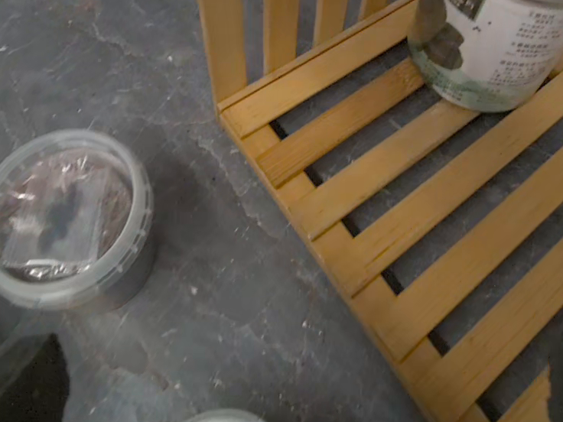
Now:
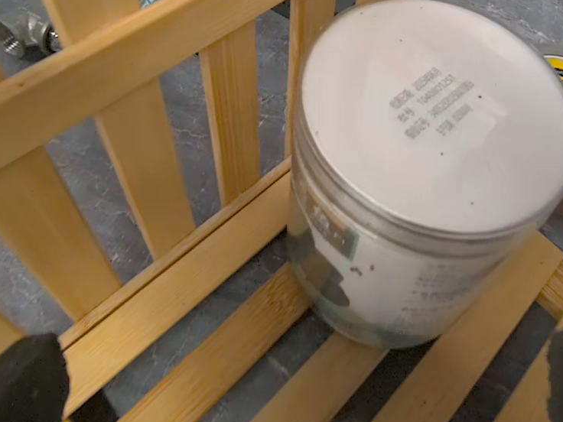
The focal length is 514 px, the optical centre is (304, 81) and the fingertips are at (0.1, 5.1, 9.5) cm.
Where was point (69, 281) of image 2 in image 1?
[276, 37]
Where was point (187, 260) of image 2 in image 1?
[335, 50]
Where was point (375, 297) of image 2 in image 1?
[484, 52]
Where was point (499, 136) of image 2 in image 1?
out of view
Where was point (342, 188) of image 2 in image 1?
out of view
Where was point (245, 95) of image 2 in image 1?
out of view
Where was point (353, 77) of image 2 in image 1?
out of view
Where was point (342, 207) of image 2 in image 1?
out of view
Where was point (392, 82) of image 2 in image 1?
out of view
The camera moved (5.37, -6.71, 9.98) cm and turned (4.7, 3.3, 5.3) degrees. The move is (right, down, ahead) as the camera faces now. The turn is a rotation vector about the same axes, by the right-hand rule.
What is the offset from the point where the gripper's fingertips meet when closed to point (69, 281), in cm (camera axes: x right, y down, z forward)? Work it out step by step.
Match in image 1: (276, 37)
Lens distortion: small, but non-square pixels can throw off triangulation
Depth by eye ≈ 18.5 cm
Right of the camera ≈ -8.5 cm
Down from the camera ≈ 6.7 cm
From the fingertips = (right, down, depth) - fingertips = (-8.5, 6.7, 18.5) - (0.1, 5.1, 9.5) = (-8.6, 1.6, 9.0) cm
Between the fingers? no
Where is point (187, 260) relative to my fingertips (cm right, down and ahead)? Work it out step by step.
Match in image 1: (335, 50)
Lens distortion: small, but non-square pixels can throw off triangulation
Depth by eye ≈ 22.4 cm
Right of the camera ≈ -5.1 cm
Down from the camera ≈ 7.3 cm
From the fingertips = (right, down, depth) - fingertips = (-5.1, 7.3, 22.4) - (0.1, 5.1, 9.5) = (-5.2, 2.2, 12.9) cm
Between the fingers? no
